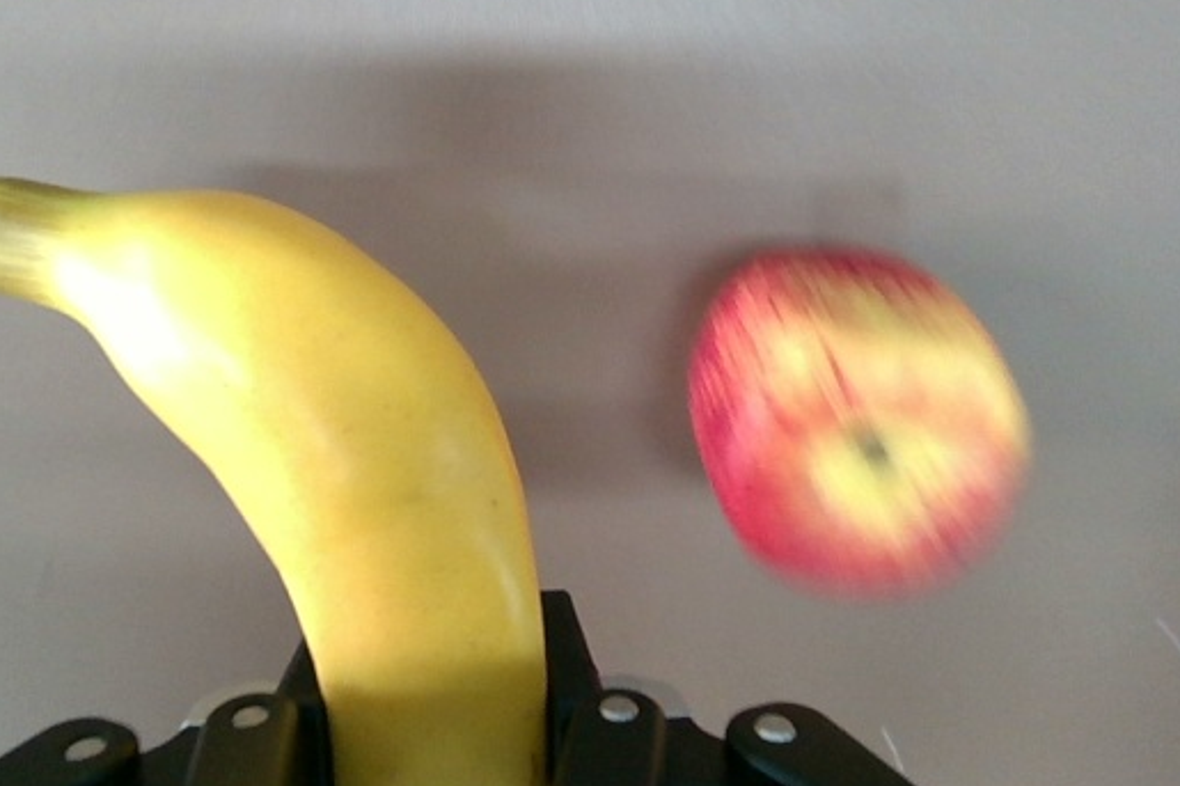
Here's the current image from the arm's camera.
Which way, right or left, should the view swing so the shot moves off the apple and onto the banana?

left

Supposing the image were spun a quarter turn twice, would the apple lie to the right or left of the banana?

left

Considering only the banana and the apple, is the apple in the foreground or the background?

the background

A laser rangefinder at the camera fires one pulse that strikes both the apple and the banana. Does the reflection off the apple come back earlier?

no

